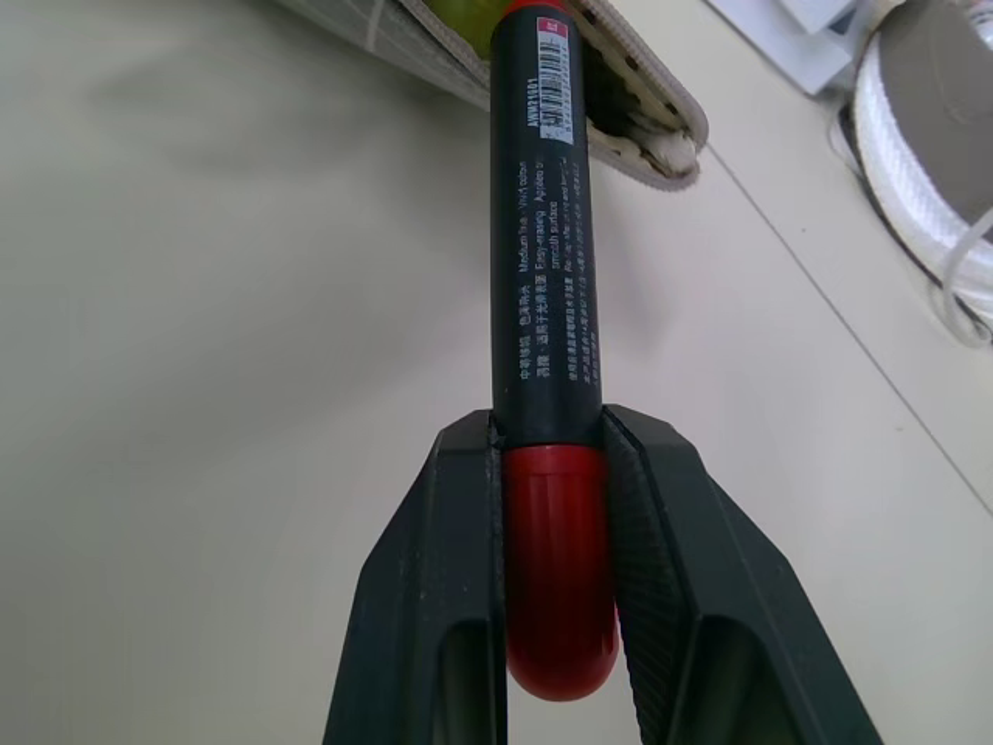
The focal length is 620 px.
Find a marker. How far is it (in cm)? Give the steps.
Pixel: (543, 295)
Endpoints: (492, 353), (597, 347)
Apparent size = sqrt((597 - 492)^2 + (353 - 347)^2) = 105 px
Physical size: about 1.6 cm
Depth = focal length * physical size / apparent size = 620 * 1.6 / 105 = 9.4 cm
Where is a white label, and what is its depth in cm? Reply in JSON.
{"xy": [553, 31], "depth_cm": 10.6}
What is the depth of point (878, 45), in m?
0.308
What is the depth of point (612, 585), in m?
0.081
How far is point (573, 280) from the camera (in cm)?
9.4
